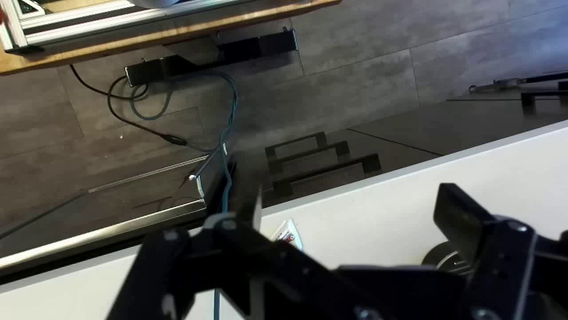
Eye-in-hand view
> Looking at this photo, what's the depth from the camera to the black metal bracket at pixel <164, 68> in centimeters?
124.8 centimeters
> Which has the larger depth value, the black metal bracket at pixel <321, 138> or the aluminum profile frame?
The black metal bracket
